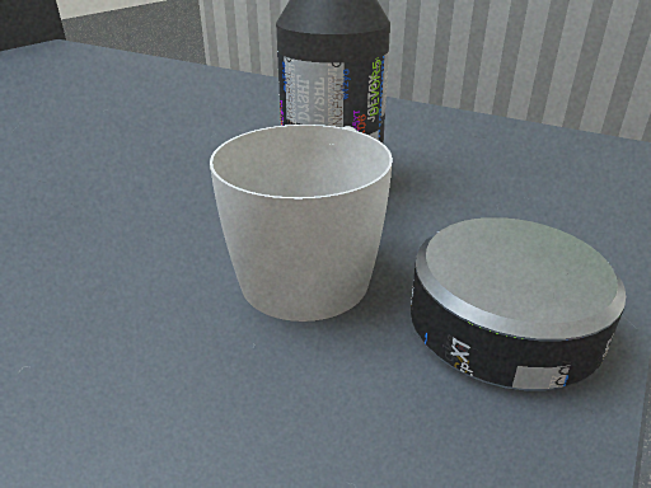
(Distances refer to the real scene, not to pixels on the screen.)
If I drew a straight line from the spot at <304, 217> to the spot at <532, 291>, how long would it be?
9.4 cm
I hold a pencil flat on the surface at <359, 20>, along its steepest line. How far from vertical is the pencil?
35 degrees
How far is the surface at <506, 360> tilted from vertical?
0 degrees
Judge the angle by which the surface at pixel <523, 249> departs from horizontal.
0 degrees
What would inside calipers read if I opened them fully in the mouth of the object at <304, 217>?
7.8 cm
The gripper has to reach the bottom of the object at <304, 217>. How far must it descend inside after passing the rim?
6.6 cm
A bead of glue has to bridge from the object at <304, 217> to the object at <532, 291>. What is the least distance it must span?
1.9 cm
